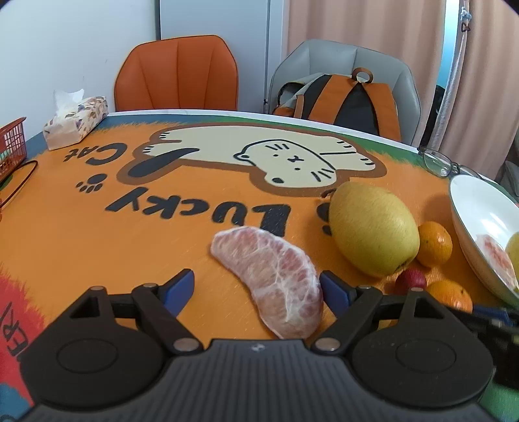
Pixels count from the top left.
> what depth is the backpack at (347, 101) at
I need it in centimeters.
Approximately 56.3 centimeters
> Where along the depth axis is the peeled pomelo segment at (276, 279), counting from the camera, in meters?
Approximately 0.139 meters
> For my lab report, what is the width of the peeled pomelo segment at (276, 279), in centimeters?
Approximately 4.3 centimeters
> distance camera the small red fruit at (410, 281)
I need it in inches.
Approximately 5.5 inches
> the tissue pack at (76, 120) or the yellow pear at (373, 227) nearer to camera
The yellow pear
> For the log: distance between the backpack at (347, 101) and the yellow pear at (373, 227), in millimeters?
Approximately 555 millimeters
